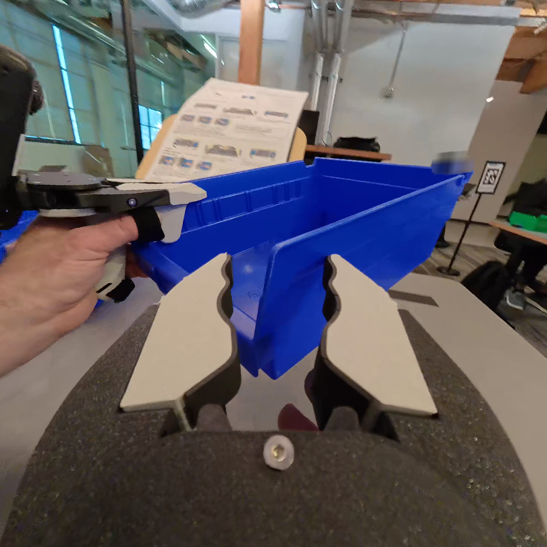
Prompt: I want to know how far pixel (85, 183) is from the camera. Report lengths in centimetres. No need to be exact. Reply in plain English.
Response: Relative to the camera, pixel (85, 183) sits at a depth of 21 cm.

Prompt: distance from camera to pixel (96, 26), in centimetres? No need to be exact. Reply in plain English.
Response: The distance from the camera to pixel (96, 26) is 444 cm.

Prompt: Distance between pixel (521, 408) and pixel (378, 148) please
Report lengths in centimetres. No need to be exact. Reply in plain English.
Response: A straight line from pixel (521, 408) to pixel (378, 148) would be 179 cm long.

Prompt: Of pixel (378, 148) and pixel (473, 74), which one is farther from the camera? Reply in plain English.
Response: As for pixel (473, 74) and pixel (378, 148), the farther away is pixel (473, 74).

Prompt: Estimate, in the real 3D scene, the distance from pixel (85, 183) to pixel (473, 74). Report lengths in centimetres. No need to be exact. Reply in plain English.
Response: From pixel (85, 183) to pixel (473, 74) it is 522 cm.

